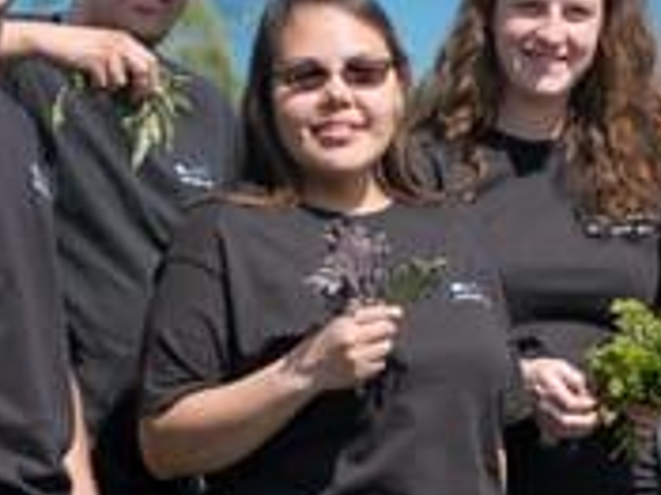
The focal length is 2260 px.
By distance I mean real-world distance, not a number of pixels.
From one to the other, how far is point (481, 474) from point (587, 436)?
0.62 meters

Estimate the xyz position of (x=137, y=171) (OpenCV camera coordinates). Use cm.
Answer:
(-44, -17, 518)

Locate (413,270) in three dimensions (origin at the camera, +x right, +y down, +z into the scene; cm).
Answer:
(17, 4, 451)

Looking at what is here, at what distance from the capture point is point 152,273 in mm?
5139

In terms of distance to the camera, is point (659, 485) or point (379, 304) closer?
point (379, 304)

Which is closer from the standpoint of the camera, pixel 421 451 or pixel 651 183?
pixel 421 451

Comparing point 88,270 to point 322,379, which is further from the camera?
point 88,270

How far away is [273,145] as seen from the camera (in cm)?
472

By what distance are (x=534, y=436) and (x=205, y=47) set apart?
19197 mm

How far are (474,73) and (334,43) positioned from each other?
2.65 ft

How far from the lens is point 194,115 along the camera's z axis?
5.45 m

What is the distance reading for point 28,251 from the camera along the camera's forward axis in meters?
4.44

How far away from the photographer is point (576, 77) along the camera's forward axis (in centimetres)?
533

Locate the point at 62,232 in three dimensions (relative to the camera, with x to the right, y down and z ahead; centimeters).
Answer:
(-60, -3, 507)

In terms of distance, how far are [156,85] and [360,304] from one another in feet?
3.33

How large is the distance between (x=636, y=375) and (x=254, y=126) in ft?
3.21

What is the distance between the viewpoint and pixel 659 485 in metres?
5.28

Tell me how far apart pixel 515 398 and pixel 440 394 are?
28 cm

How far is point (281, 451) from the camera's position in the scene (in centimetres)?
446

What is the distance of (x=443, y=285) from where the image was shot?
4.58 m

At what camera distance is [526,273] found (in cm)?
512
